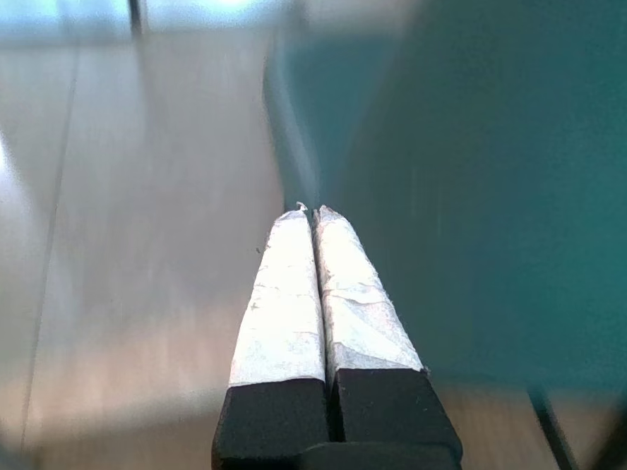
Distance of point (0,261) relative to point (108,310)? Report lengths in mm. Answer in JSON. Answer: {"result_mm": 295}
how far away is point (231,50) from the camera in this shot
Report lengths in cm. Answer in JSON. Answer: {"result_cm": 184.5}
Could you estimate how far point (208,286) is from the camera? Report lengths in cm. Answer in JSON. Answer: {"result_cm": 98.9}
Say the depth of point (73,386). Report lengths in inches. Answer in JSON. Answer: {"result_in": 30.4}
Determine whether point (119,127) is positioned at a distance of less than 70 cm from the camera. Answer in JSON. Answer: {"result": false}
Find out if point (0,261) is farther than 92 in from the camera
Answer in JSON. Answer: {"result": false}
